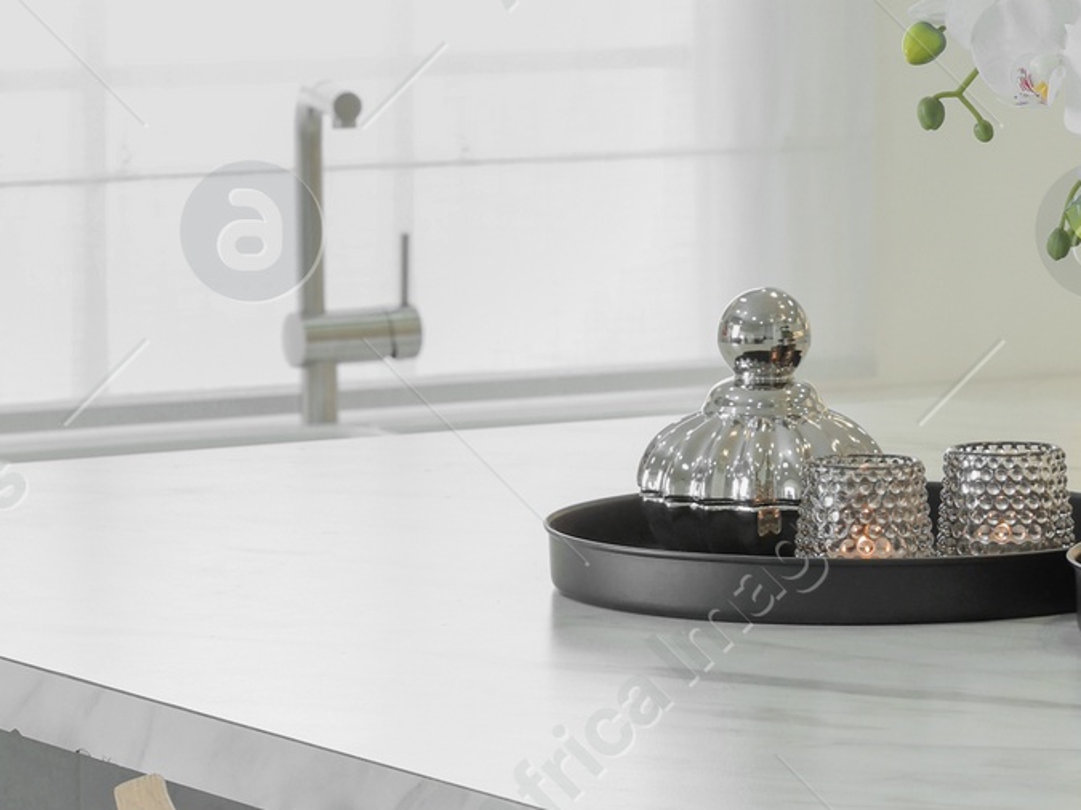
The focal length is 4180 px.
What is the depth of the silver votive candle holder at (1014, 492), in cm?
207.6
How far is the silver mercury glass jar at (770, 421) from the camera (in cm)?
213.9
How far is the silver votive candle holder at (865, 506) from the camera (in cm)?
205.5
